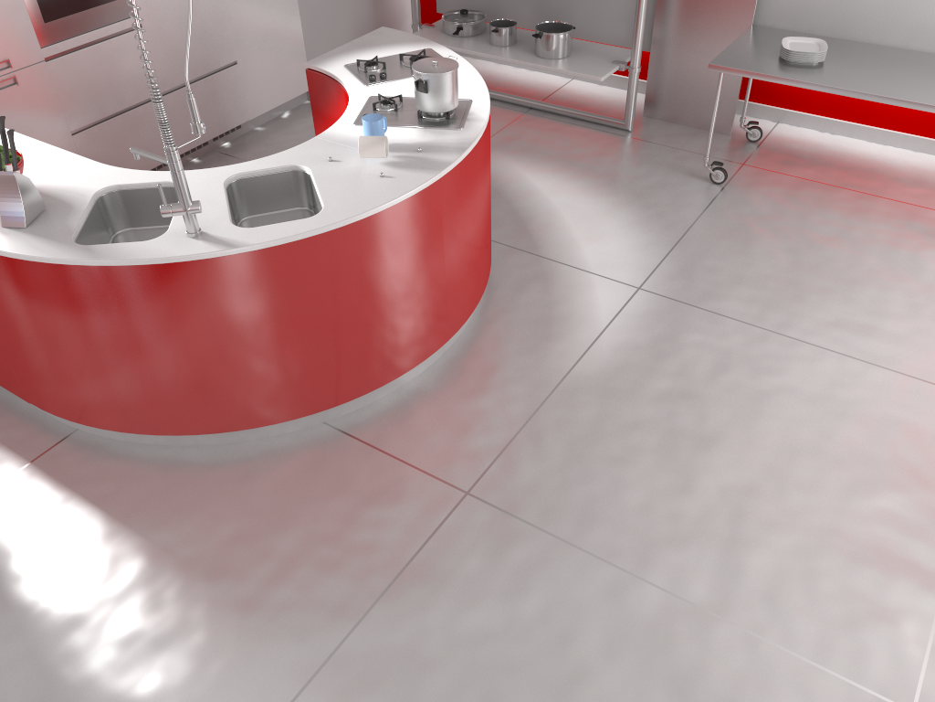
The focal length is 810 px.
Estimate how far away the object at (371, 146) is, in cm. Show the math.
Opposite edges: (358, 146), (388, 146)
Physical span ≈ 11.2 cm
Apparent span = 388 - 358 = 30 px
Distance = focal length · physical span / apparent span = 810 · 11.2 / 30 = 302.4 cm
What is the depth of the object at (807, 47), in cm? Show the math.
Opposite edges: (782, 46), (827, 46)
Physical span ≈ 23.8 cm
Apparent span = 827 - 782 = 45 px
Distance = focal length · physical span / apparent span = 810 · 23.8 / 45 = 428.4 cm
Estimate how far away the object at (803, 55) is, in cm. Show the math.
Opposite edges: (779, 55), (825, 55)
Physical span ≈ 24.2 cm
Apparent span = 825 - 779 = 46 px
Distance = focal length · physical span / apparent span = 810 · 24.2 / 46 = 426.1 cm
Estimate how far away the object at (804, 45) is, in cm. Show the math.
Opposite edges: (781, 43), (827, 46)
Physical span ≈ 24.0 cm
Apparent span = √((827 - 781)² + (46 - 43)²) = 46 px
Distance = focal length · physical span / apparent span = 810 · 24.0 / 46 = 422.6 cm
